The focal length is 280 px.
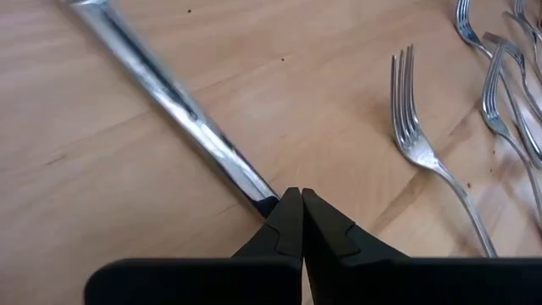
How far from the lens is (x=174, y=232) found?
3.60 inches

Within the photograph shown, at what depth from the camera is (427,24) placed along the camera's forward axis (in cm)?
23.5

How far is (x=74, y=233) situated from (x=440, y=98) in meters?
0.238

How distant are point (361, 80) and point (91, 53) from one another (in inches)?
5.49

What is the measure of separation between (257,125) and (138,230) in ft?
0.202

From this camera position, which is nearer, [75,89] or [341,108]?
[75,89]

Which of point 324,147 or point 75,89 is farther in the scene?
point 324,147

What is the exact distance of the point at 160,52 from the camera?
0.345ft

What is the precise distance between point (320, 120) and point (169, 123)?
75 mm

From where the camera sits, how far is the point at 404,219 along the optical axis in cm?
15.3

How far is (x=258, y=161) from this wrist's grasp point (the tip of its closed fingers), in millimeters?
24

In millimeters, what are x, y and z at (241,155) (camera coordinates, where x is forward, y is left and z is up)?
(110, 13, 0)

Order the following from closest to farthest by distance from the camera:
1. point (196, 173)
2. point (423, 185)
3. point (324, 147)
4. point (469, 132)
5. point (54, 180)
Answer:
point (54, 180) → point (196, 173) → point (324, 147) → point (423, 185) → point (469, 132)

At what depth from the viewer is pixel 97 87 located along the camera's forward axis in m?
0.091

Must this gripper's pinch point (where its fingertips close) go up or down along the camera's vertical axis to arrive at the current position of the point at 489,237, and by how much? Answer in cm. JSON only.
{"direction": "down", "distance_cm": 3.6}

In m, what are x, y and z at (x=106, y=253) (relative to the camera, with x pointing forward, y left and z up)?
(0.082, 0.050, -0.030)

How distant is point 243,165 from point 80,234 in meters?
0.056

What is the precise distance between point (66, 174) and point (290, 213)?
68 millimetres

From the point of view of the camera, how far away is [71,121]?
8.5 cm

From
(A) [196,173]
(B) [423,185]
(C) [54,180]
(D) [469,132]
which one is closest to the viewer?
(C) [54,180]

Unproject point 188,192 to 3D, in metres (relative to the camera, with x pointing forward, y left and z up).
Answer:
(0.096, 0.030, -0.013)

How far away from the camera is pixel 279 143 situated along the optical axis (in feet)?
0.405

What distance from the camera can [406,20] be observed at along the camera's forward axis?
219 mm

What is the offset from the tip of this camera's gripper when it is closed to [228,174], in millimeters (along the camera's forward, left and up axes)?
(-5, 27, 12)

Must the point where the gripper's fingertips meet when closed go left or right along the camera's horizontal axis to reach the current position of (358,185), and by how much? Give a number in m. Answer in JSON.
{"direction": "right", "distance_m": 0.034}

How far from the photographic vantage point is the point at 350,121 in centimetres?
15.3

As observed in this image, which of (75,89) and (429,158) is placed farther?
(429,158)
